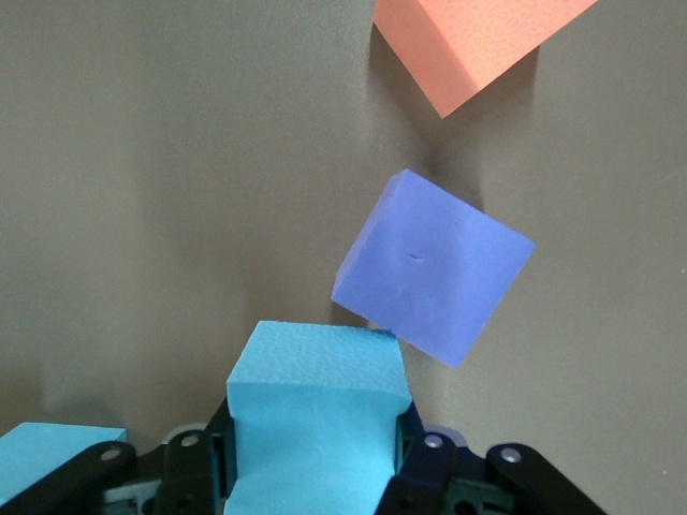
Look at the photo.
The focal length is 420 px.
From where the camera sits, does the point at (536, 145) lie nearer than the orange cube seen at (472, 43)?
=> No
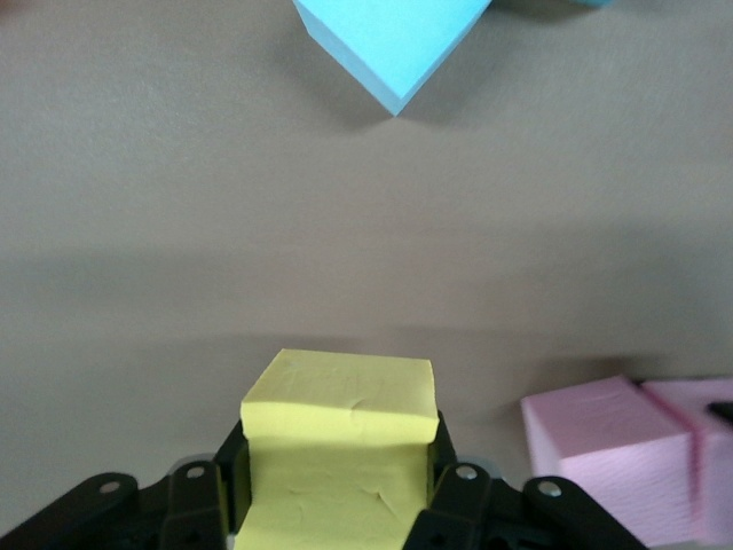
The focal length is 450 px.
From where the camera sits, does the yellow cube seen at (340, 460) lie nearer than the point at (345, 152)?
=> Yes
